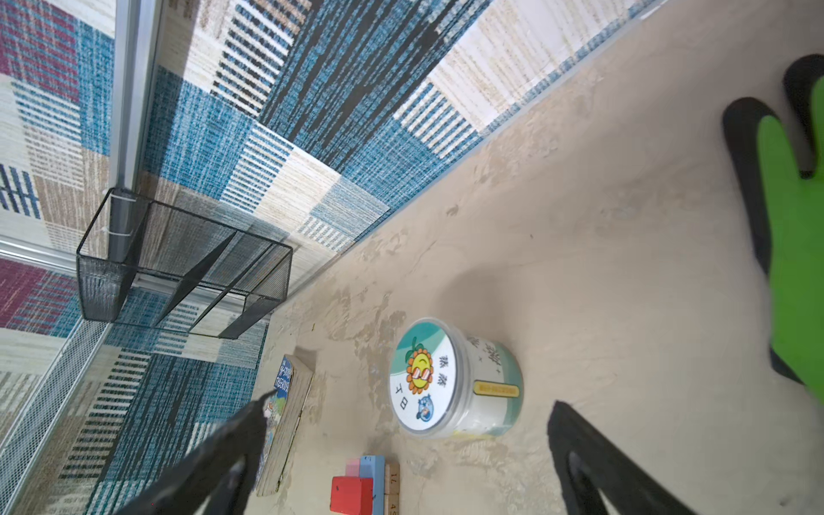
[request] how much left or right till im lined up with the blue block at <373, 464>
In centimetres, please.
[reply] 3.5cm left
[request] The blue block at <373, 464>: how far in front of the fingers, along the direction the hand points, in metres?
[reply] approx. 0.126m
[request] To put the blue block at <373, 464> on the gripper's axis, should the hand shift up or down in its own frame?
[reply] down
